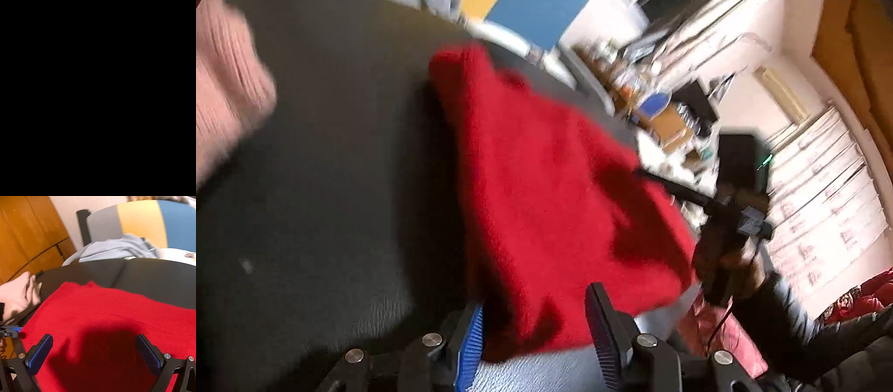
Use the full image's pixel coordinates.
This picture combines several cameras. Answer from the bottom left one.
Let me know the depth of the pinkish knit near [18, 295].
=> The camera is 30.8 cm from the pinkish knit near [18, 295].
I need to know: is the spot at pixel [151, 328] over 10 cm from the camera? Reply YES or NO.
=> YES
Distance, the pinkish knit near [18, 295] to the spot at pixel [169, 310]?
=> Around 48.5 cm.
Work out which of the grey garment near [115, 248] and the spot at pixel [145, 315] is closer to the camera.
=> Closer: the spot at pixel [145, 315]
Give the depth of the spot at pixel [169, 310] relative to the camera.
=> Depth: 15.3 cm.
